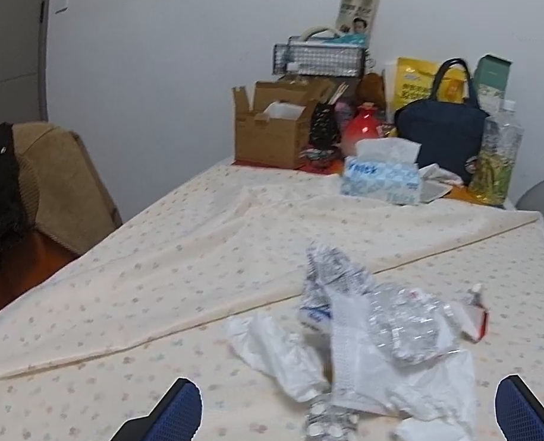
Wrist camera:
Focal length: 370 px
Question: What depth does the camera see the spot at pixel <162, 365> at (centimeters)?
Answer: It's roughly 28.9 cm from the lens.

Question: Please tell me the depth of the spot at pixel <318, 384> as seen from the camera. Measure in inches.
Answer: I'd estimate 9.5 in.

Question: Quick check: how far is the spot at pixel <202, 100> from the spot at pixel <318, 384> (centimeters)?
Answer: Somewhere around 119.1 cm.

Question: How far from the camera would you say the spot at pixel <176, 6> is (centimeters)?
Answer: The camera is 115.0 cm from the spot at pixel <176, 6>.

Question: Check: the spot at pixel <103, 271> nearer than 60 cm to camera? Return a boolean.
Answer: True

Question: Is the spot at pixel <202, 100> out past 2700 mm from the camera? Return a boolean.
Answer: False

